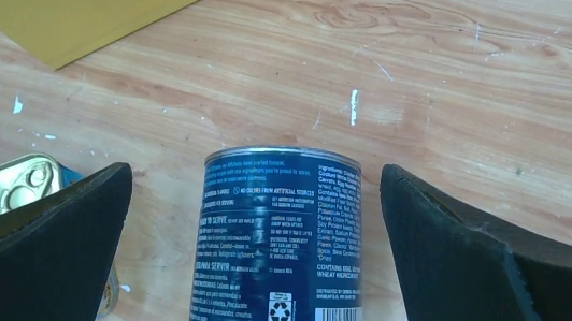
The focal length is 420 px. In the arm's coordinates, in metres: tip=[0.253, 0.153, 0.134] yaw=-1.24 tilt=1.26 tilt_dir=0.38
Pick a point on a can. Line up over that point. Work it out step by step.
Can: pixel (276, 314)
Where the gripper would land: (265, 193)
Gap right in the image: about 0.004 m
Gap up in the image: about -0.047 m
Image right, in the arm's axes = (cos(yaw), sin(yaw)) = (cos(-1.24), sin(-1.24)) = (0.325, -0.946)
Image up, in the arm's axes = (-sin(yaw), cos(yaw)) = (0.946, 0.325)
Move = gap right * image right + gap up * image up = 0.004 * (0.325, -0.946) + (-0.047) * (0.946, 0.325) = (-0.043, -0.019) m
Target = tip + move = (0.253, 0.153) + (-0.043, -0.019) = (0.210, 0.134) m
Length of the move = sqrt((-0.043)^2 + (-0.019)^2) = 0.047 m
Already lined up (within 0.02 m)? 0.047 >= 0.02, so no
